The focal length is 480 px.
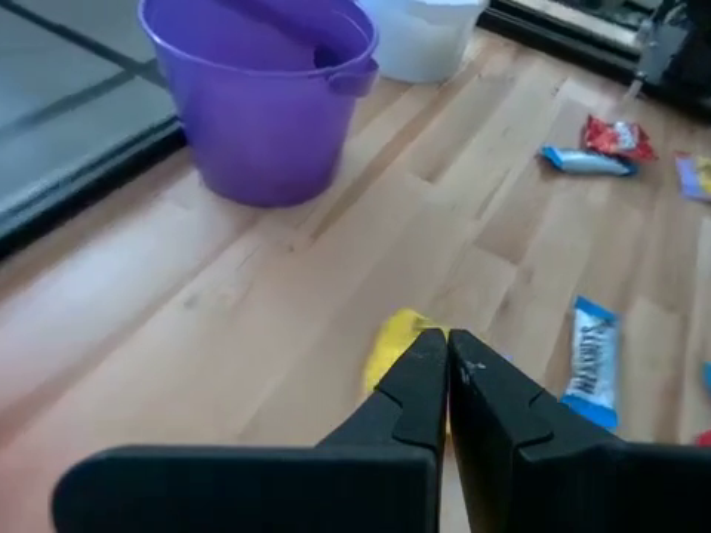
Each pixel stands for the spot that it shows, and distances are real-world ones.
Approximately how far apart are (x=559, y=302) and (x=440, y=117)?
22.8 cm

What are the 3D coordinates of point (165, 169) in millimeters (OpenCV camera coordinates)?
(-142, -73, 380)

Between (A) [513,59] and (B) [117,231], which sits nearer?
(B) [117,231]

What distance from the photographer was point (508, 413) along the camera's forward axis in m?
0.064

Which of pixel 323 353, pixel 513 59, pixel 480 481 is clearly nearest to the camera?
pixel 480 481

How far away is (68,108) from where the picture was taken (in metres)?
1.792

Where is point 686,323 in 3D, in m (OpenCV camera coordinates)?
(0.245, 0.042, 0.329)

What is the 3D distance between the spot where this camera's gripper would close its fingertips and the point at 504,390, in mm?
36

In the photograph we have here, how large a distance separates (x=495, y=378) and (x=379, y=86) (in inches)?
18.25

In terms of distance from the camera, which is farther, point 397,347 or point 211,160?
point 211,160

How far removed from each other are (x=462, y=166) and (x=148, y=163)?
9.98 inches

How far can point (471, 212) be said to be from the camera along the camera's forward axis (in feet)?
1.257

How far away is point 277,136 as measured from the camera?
1.005 ft

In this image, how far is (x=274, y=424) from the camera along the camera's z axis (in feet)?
0.854

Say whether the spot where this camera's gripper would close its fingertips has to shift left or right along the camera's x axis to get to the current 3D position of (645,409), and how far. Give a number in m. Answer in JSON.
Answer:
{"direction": "right", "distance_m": 0.160}

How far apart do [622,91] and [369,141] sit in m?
0.352

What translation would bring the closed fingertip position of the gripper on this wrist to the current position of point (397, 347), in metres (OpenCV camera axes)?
(0.003, 0.027, 0.170)

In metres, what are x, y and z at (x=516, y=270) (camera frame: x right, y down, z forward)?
(0.120, 0.003, 0.348)

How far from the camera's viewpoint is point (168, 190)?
14.36 inches

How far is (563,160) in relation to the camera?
1.398 ft

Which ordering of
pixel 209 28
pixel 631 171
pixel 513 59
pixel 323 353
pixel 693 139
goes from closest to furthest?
pixel 323 353 → pixel 209 28 → pixel 631 171 → pixel 693 139 → pixel 513 59

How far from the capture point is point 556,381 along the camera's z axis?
0.952ft

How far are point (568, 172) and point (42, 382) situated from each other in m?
0.425

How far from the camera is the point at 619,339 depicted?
314 millimetres

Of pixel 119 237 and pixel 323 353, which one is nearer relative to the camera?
pixel 323 353

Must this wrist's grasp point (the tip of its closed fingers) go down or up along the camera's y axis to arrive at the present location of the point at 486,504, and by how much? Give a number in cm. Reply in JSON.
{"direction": "down", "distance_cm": 1.7}

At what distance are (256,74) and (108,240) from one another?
0.152 m
